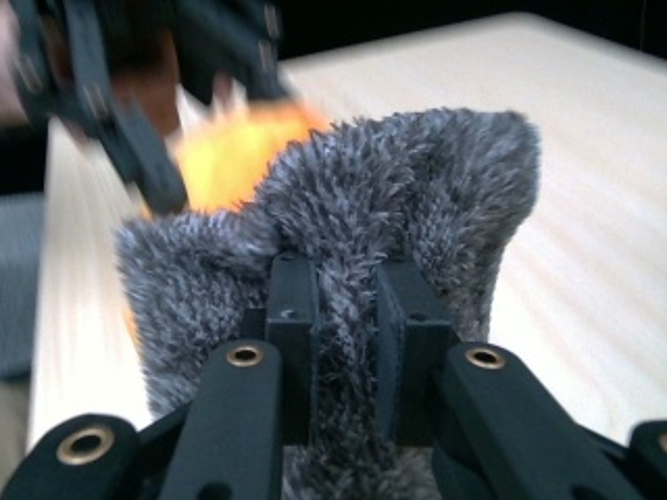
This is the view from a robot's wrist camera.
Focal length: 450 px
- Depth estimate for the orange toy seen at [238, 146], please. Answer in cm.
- 14.9 centimetres
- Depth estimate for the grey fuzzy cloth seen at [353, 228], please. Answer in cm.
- 9.5 centimetres
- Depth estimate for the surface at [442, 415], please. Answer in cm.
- 7.5 centimetres
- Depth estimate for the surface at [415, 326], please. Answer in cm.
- 7.5 centimetres
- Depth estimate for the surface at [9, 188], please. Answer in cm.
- 118.7 centimetres
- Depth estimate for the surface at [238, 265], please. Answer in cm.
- 9.2 centimetres
